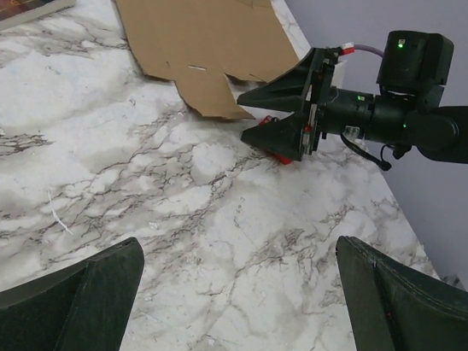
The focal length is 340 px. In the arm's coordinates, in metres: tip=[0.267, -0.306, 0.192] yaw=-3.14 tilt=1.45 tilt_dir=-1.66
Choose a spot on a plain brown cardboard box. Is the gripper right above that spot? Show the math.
Plain brown cardboard box: at (189, 39)
Going straight down, the gripper lands at: (116, 318)
Error right in the picture ~ 0.018 m
Error up in the picture ~ 0.381 m
Picture right, in the arm's axes = (cos(yaw), sin(yaw)) = (cos(-3.14), sin(-3.14)) = (-1.000, -0.002)
Picture up, in the arm's axes = (-sin(yaw), cos(yaw)) = (0.002, -1.000)
Move = error right * picture right + error up * picture up = 0.018 * (-1.000, -0.002) + 0.381 * (0.002, -1.000) = (-0.017, -0.381) m
Target = tip + move = (0.267, -0.306) + (-0.017, -0.381) = (0.250, -0.687) m
Distance to move = sqrt((-0.017)**2 + (-0.381)**2) = 0.381 m
Lined up (within 0.02 m)? 0.381 >= 0.02, so no
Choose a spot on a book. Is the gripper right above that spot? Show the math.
Book: at (2, 10)
Going straight down, the gripper lands at: (116, 318)
Error right in the picture ~ -0.162 m
Error up in the picture ~ 0.252 m
Picture right, in the arm's axes = (cos(yaw), sin(yaw)) = (cos(-3.14), sin(-3.14)) = (-1.000, -0.002)
Picture up, in the arm's axes = (-sin(yaw), cos(yaw)) = (0.002, -1.000)
Move = error right * picture right + error up * picture up = -0.162 * (-1.000, -0.002) + 0.252 * (0.002, -1.000) = (0.163, -0.252) m
Target = tip + move = (0.267, -0.306) + (0.163, -0.252) = (0.430, -0.558) m
Distance to move = sqrt(0.163**2 + (-0.252)**2) = 0.300 m
Lined up (within 0.02 m)? 0.300 >= 0.02, so no
